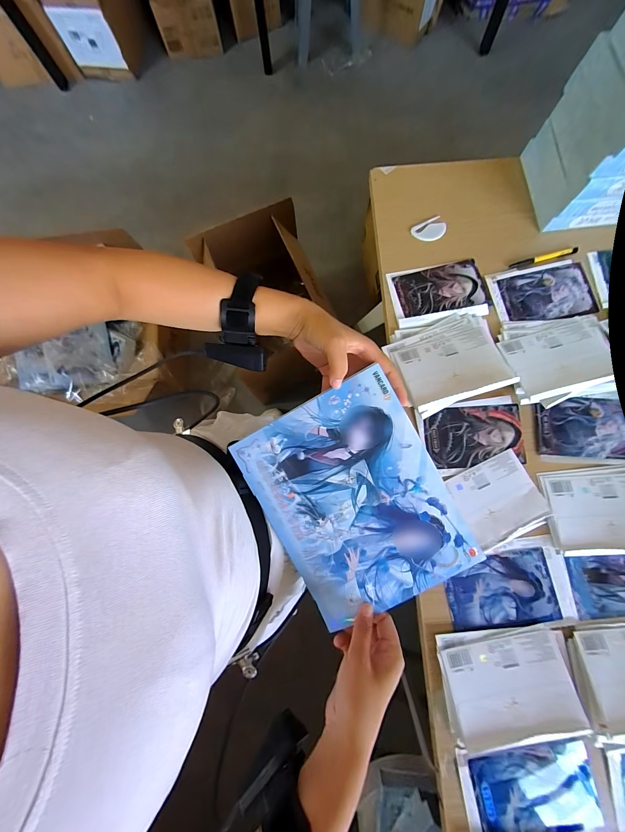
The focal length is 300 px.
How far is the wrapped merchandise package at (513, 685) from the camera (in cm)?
44.5
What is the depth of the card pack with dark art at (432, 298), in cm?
58.7
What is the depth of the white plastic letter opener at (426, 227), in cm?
61.3
